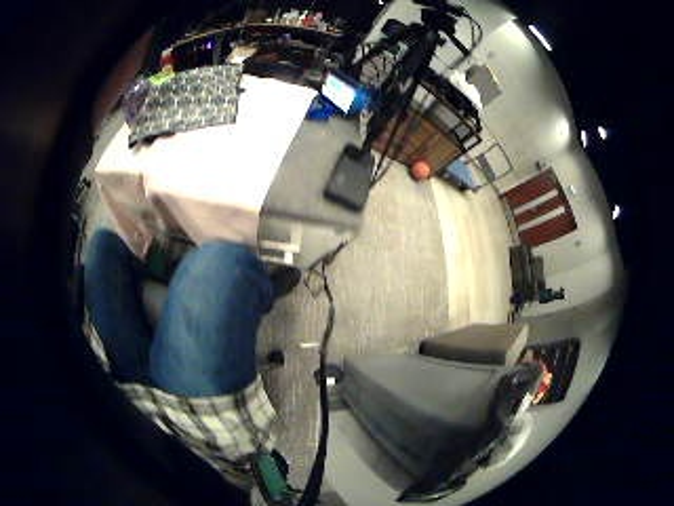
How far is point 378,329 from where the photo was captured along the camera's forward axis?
834 millimetres

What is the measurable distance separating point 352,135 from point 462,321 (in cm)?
164.9

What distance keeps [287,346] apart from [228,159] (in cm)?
80.0

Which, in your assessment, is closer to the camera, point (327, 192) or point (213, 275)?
point (213, 275)

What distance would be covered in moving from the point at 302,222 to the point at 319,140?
199 mm

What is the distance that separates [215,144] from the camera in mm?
205

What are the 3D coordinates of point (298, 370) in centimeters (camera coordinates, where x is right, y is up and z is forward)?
(-22.7, -65.0, 66.1)

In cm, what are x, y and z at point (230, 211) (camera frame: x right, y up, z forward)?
(-17.0, 4.9, 20.9)

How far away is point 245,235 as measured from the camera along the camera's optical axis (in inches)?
9.41

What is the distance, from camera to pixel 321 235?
0.889ft

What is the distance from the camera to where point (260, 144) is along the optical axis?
9.54 inches

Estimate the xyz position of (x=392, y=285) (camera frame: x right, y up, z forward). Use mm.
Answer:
(306, -253, 918)

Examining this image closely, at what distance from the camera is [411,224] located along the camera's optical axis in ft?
3.465

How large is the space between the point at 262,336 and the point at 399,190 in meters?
1.222

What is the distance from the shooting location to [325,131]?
31.2cm

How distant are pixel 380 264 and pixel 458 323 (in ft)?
3.296

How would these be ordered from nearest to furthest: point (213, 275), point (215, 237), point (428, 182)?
point (213, 275) < point (215, 237) < point (428, 182)

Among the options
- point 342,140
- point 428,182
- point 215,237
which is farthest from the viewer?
point 428,182

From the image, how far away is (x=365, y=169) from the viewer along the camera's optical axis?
0.288 m

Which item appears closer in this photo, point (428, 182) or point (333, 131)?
point (333, 131)

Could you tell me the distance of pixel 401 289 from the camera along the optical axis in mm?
932

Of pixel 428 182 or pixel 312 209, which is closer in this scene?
pixel 312 209

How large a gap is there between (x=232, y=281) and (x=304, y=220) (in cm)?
14.2
